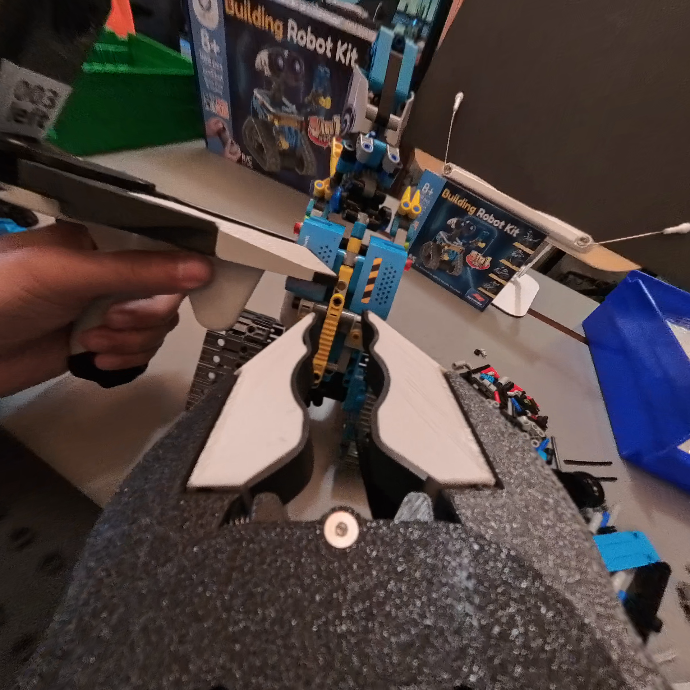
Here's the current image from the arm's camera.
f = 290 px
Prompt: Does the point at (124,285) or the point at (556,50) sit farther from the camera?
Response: The point at (556,50)

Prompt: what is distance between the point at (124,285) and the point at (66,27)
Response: 11.0 centimetres

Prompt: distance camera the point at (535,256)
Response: 45.5 centimetres

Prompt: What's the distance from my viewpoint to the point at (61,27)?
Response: 12.3 centimetres

